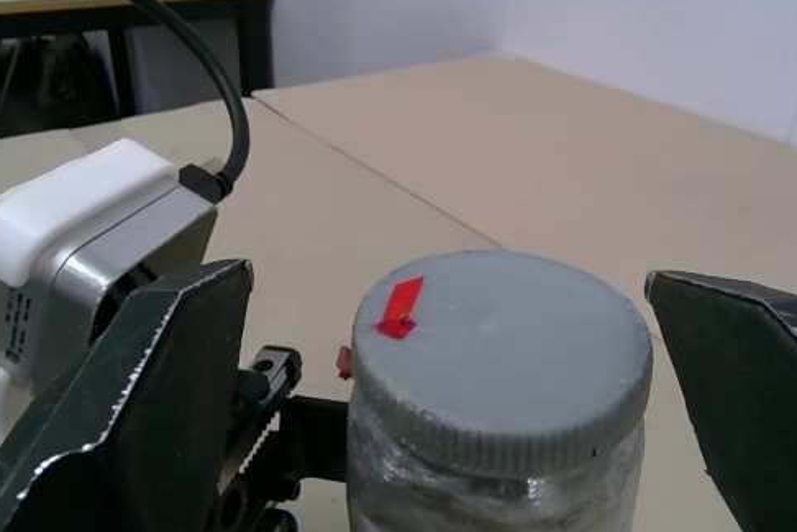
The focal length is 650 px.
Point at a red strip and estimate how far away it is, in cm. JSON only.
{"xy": [397, 322], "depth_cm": 9.7}
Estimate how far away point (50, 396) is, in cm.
6.1
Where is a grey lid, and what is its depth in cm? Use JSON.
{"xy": [517, 376], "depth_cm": 8.7}
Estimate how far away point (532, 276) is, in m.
0.104
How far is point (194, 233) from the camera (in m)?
0.143
